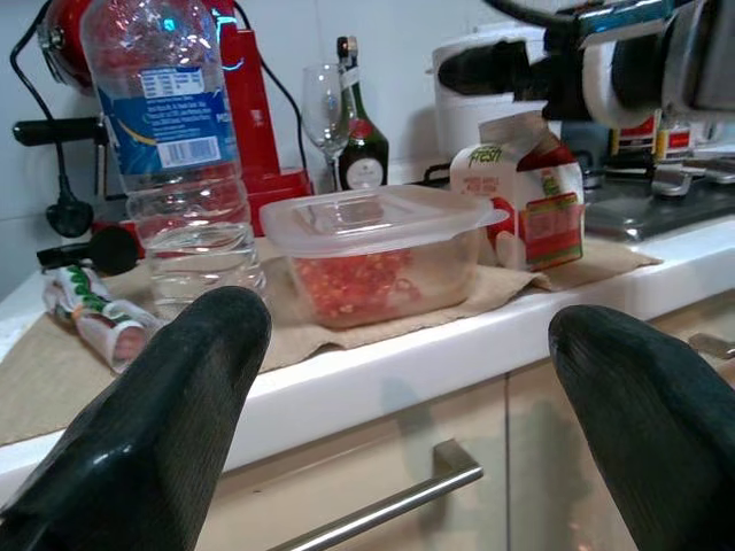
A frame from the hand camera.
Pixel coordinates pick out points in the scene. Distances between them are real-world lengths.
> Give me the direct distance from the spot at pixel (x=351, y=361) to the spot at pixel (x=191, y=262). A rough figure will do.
0.10m
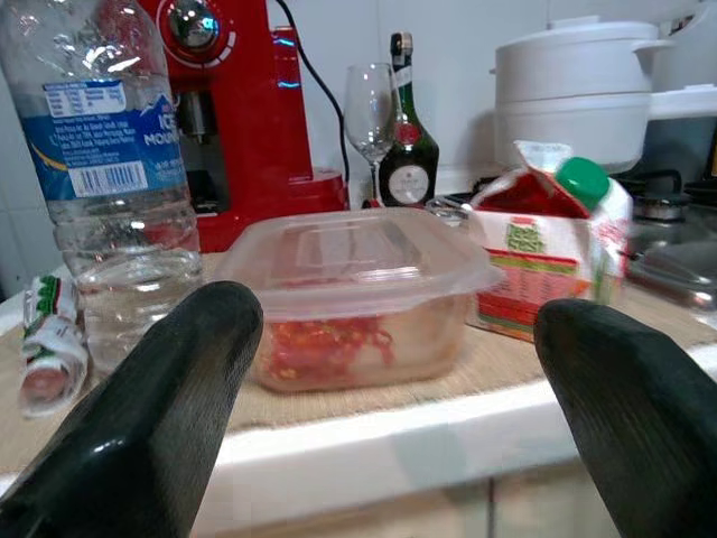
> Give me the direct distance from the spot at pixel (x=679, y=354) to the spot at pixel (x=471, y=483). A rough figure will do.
0.18m
